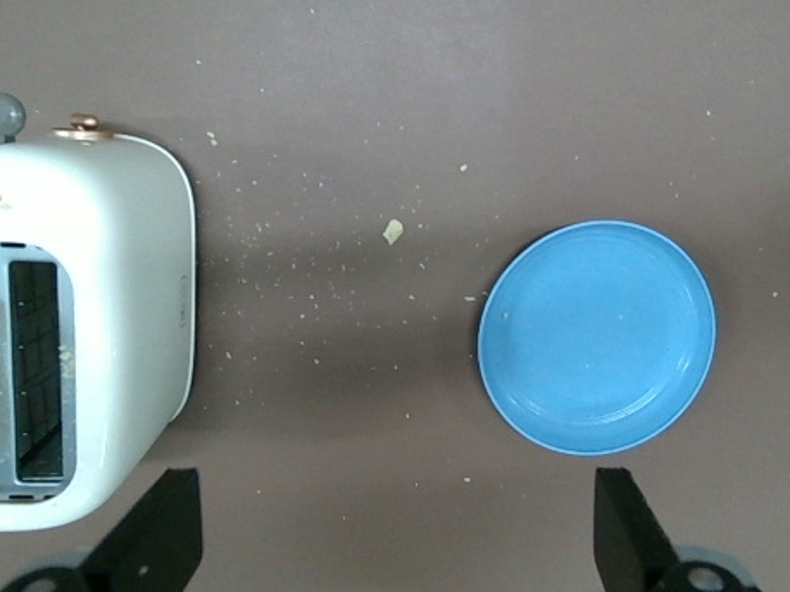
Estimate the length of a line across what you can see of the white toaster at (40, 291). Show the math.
Real size ≈ 22.2 cm
Edge pixels: (40, 140), (40, 529)
Size in the image = 529 − 140 = 389 px
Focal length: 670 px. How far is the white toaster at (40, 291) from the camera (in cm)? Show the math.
Distance from the camera = focal length × real size / size in the image = 670 × 22.2 / 389 = 38.2 cm
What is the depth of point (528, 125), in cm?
53.3
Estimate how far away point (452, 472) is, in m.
0.573
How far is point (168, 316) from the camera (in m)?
0.452
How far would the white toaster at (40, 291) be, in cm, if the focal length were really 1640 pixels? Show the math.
Distance from the camera = focal length × real size / size in the image = 1640 × 22.2 / 389 = 93.6 cm
